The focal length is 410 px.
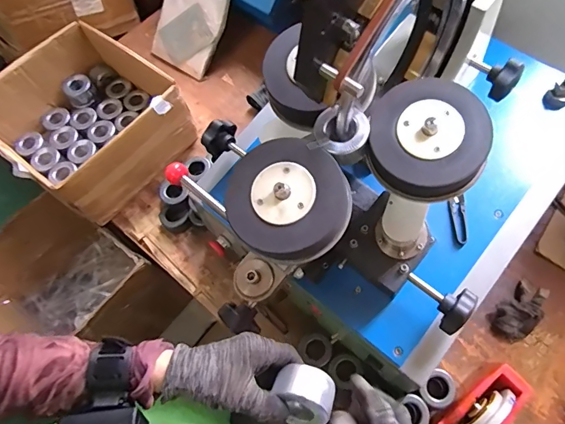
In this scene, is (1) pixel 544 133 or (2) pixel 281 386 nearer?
(2) pixel 281 386

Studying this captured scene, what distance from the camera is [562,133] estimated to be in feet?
2.046

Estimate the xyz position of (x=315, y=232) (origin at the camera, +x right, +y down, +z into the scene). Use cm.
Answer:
(3.6, 2.2, 42.5)

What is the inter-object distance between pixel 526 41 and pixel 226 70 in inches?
27.87

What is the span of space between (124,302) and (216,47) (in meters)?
0.645

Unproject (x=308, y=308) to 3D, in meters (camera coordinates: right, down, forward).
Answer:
(0.047, 0.169, 0.710)

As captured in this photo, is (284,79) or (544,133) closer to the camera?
(284,79)

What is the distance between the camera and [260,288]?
53.2 cm

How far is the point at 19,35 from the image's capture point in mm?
1065

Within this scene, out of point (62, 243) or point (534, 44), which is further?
point (62, 243)

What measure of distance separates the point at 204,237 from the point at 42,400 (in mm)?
533

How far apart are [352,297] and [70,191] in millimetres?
557

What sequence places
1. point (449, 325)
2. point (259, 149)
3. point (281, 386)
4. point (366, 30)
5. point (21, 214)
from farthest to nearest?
point (21, 214) > point (449, 325) > point (259, 149) > point (281, 386) > point (366, 30)

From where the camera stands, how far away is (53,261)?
1099 millimetres

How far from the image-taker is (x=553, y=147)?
618mm

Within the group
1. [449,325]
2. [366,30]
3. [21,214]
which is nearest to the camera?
[366,30]

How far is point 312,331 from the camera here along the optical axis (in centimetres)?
76.7

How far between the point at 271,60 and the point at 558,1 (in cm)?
62.0

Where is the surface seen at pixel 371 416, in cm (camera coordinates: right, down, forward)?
(8.1, 18.4, 36.0)

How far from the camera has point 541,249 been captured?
0.782 m

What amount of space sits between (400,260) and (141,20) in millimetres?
1032

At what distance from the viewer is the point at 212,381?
38.8 cm

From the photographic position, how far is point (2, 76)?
908mm
